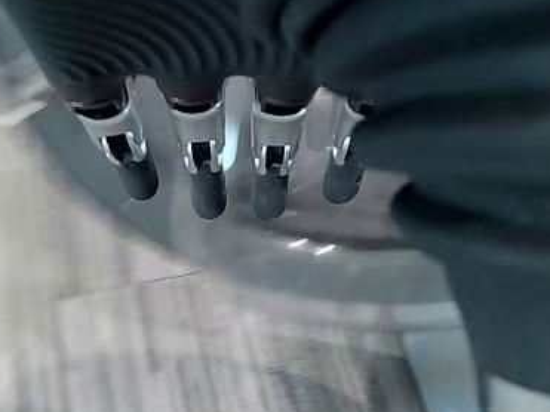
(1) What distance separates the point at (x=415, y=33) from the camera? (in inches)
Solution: 2.2 in
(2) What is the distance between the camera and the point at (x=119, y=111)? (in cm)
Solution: 11.6 cm
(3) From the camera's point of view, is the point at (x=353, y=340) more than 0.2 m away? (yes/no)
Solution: yes
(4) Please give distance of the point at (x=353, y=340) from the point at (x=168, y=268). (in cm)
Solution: 26.6 cm
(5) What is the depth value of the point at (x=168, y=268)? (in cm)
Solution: 61.1 cm
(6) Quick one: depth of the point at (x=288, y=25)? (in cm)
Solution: 6.7 cm
